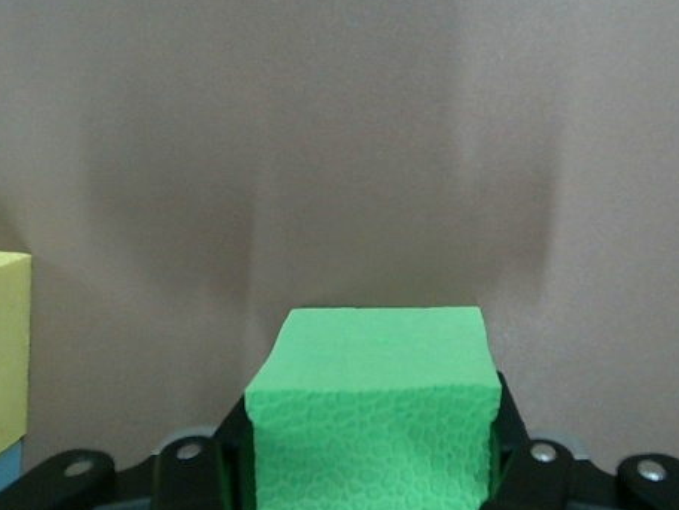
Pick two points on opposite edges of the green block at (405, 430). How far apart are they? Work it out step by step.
Actual size ≈ 5.3 cm
Edge pixels: (255, 430), (490, 430)
Apparent size = 490 − 255 = 235 px
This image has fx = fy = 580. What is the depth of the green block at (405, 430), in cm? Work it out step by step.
Depth = focal length × actual size / apparent size = 580 × 5.3 / 235 = 13.1 cm
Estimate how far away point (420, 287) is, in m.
0.183
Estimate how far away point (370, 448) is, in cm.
13.1
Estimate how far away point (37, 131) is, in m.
0.177
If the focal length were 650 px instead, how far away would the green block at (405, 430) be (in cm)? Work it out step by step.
Depth = focal length × actual size / apparent size = 650 × 5.3 / 235 = 14.7 cm
